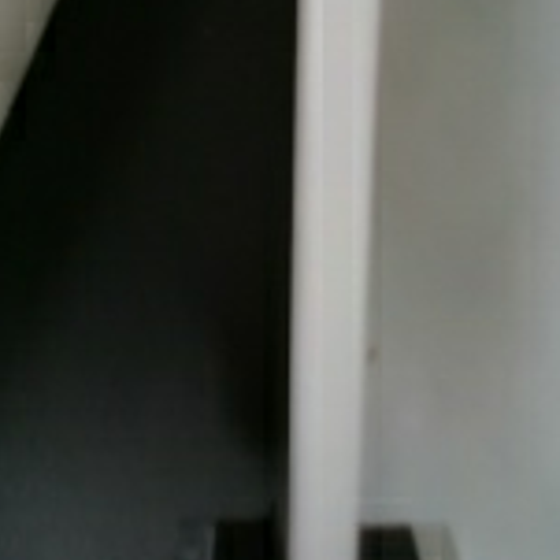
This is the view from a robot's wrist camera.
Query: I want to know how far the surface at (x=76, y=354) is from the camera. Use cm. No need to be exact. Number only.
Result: 11
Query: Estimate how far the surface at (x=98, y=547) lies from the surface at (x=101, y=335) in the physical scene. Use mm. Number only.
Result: 22
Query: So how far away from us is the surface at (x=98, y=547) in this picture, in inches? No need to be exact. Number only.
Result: 4
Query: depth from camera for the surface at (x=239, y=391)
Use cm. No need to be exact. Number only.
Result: 11
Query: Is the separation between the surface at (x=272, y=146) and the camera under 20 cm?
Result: Yes.
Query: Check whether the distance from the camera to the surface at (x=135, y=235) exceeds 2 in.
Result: Yes.
